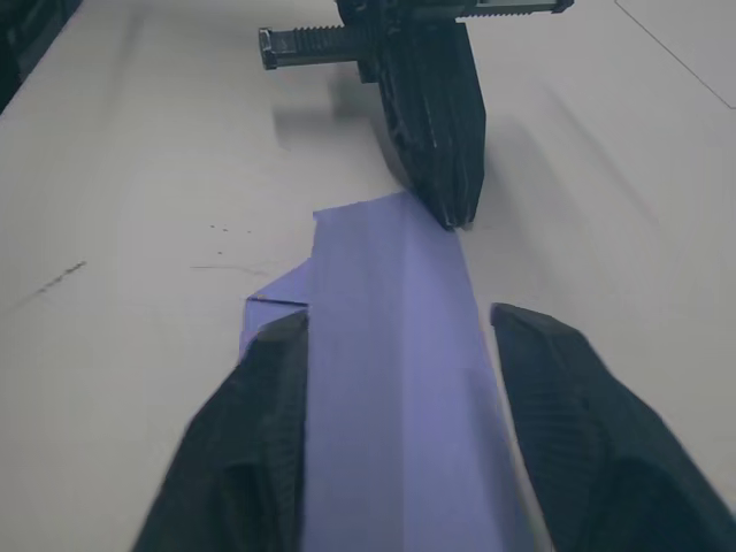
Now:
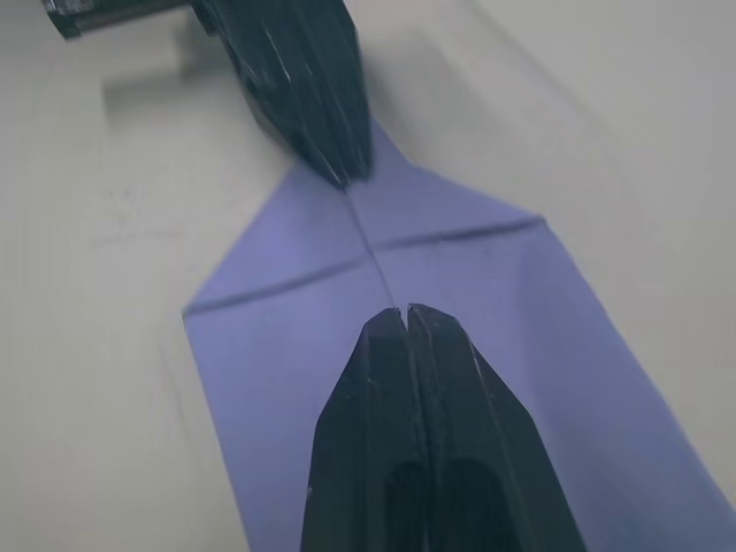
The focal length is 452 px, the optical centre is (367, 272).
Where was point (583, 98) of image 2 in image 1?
[642, 205]
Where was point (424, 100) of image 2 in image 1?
[513, 177]
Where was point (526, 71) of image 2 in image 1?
[598, 172]
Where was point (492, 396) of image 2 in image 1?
on the gripper
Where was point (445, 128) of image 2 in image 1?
[527, 204]
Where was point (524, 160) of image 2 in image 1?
[588, 246]
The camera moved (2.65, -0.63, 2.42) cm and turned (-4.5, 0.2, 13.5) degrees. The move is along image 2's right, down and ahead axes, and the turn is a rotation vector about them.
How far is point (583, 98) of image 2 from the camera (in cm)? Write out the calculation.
Same point in image 1: (642, 205)
Lens distortion: small
Without the rotation = (642, 205) rotated by (4.5, -0.2, -13.5) degrees = (618, 105)
Parallax in x = 618 − 583 = 35 px
Pixels from centre = 618 − 367 = 251 px
Depth = (focal length × move right − pixels from centre × move ahead) ÷ parallax = (452 × 2.65 − 251 × 2.42) ÷ 35 = (1197.8 − 607.42) ÷ 35 = 590.38 ÷ 35 = 16.9 cm
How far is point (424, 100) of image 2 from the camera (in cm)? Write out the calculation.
Same point in image 1: (513, 177)
Lens distortion: small
Without the rotation = (513, 177) rotated by (4.5, -0.2, -13.5) degrees = (484, 107)
Parallax in x = 484 − 424 = 60 px
Pixels from centre = 484 − 367 = 117 px
Depth = (focal length × move right − pixels from centre × move ahead) ÷ parallax = (452 × 2.65 − 117 × 2.42) ÷ 60 = (1197.8 − 283.14) ÷ 60 = 914.66 ÷ 60 = 15.2 cm
